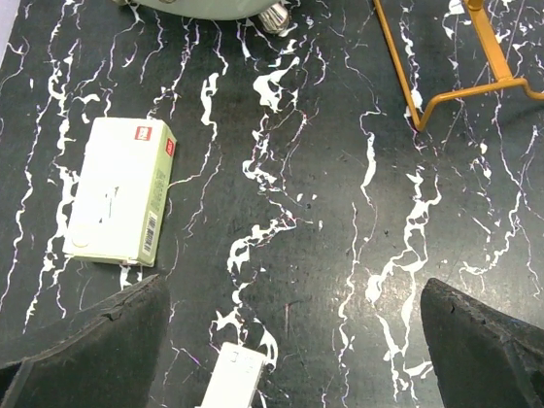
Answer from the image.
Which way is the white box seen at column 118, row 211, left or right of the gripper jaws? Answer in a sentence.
Horizontally, the white box seen at column 118, row 211 is offset from the gripper to the left.

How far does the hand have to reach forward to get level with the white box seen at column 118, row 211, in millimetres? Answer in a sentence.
Measured along the approach axis, the fingertips are short of the white box seen at column 118, row 211 by 127 mm.

